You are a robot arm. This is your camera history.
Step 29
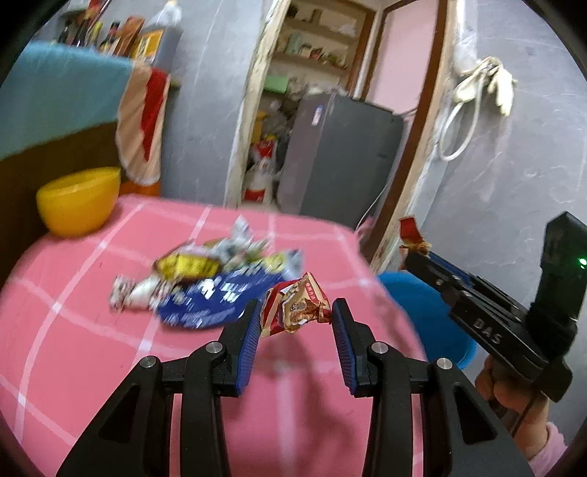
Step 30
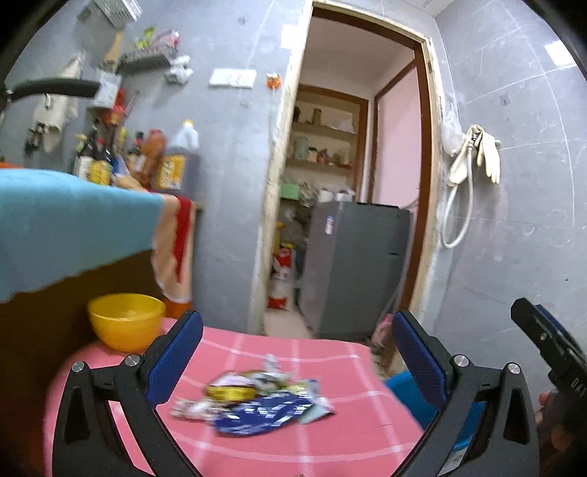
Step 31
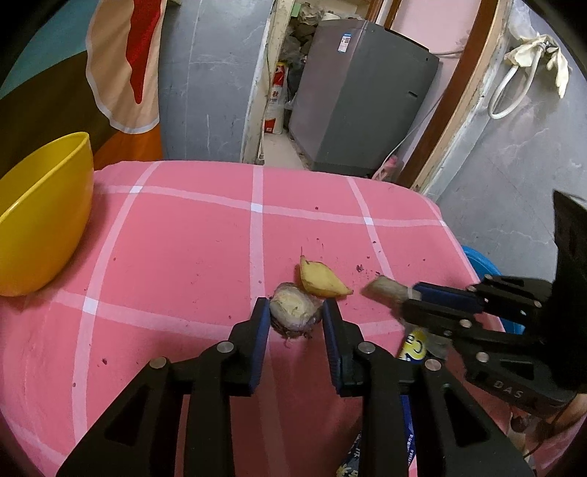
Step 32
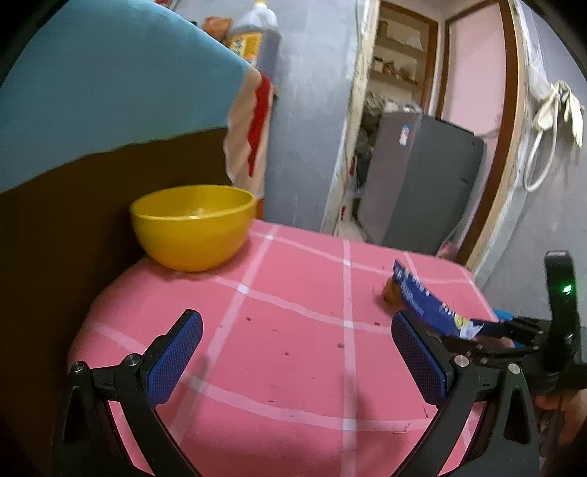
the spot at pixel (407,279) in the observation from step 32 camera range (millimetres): 204
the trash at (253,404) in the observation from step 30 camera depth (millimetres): 215
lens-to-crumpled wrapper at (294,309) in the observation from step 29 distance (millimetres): 120
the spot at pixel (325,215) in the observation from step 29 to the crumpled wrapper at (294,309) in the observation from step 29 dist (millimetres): 1188
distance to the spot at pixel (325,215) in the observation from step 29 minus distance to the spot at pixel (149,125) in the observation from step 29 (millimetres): 897
